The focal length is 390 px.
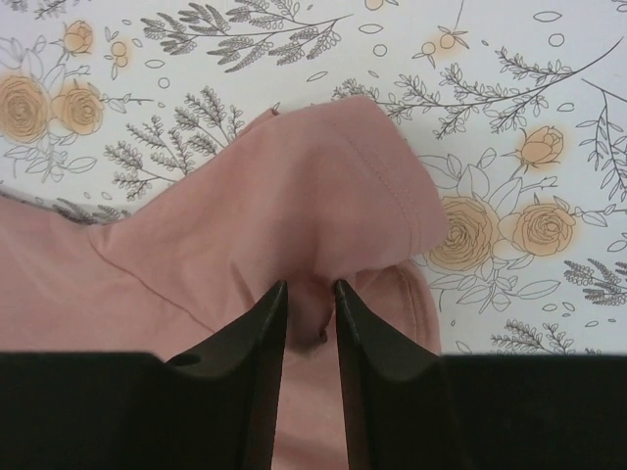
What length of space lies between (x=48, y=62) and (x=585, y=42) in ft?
0.918

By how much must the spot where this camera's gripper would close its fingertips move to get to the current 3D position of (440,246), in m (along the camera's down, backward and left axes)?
(-0.016, -0.049, -0.066)

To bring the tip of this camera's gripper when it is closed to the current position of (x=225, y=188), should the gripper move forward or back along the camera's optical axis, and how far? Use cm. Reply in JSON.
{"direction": "forward", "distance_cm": 1.9}

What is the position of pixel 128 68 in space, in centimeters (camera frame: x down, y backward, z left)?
(-9.5, -21.1, 10.3)

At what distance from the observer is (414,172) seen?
0.576ft

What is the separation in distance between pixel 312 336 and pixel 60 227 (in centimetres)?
17.5

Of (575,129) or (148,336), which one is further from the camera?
(148,336)

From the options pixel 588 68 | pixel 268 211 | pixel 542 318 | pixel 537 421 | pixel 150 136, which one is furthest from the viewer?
pixel 150 136

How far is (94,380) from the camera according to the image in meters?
0.033

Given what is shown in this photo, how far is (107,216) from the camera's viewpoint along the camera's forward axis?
229mm

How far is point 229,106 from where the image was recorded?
0.673 ft

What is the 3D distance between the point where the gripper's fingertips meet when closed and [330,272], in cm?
1.1

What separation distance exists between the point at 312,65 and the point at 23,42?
17.1 cm

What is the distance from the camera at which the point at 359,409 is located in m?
0.073

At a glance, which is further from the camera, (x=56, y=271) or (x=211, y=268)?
(x=56, y=271)

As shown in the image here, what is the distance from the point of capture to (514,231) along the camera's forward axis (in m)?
0.190

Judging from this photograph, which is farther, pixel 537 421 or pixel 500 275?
pixel 500 275

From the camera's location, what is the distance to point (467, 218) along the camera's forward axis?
0.634 ft

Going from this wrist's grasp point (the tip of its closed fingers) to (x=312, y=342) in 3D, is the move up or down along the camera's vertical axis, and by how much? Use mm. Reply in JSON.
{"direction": "down", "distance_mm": 21}

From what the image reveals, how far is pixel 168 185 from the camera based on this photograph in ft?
0.716

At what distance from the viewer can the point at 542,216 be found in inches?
7.36

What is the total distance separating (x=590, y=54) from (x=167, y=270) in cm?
22.4

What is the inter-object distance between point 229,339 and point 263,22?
0.171 metres

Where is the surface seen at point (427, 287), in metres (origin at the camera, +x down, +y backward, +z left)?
(0.025, -0.197, -0.058)

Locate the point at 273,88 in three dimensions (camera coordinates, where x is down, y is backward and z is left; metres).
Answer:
(-0.078, -0.200, 0.021)

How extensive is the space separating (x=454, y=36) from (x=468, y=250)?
10.3 cm

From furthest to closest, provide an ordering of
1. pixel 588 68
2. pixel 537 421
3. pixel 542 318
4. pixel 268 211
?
pixel 542 318
pixel 588 68
pixel 268 211
pixel 537 421
